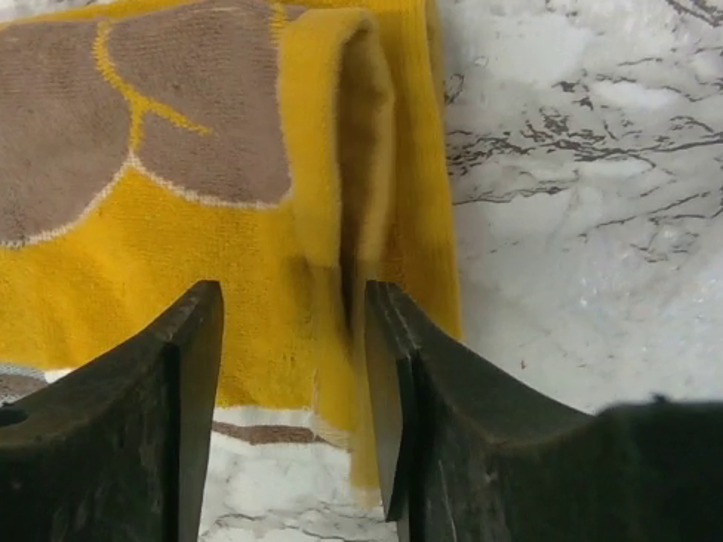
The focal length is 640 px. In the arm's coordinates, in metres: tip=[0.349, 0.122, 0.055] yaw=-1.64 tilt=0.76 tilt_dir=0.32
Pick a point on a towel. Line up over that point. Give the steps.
Towel: at (34, 169)
Going straight down, the gripper lands at: (316, 277)
Offset right in the image ≈ -0.093 m
Offset up in the image ≈ 0.024 m
Image right, in the arm's axes = (cos(yaw), sin(yaw)) = (cos(-1.64), sin(-1.64)) = (-0.069, -0.998)
Image up, in the arm's axes = (-sin(yaw), cos(yaw)) = (0.998, -0.069)
Move = offset right × image right + offset up × image up = -0.093 × (-0.069, -0.998) + 0.024 × (0.998, -0.069) = (0.030, 0.091) m
New position = tip + move = (0.349, 0.122) + (0.030, 0.091) = (0.379, 0.213) m
Length of the move = √(0.030² + 0.091²) = 0.096 m
Lined up already (within 0.02 m)? 0.096 ≥ 0.02, so no
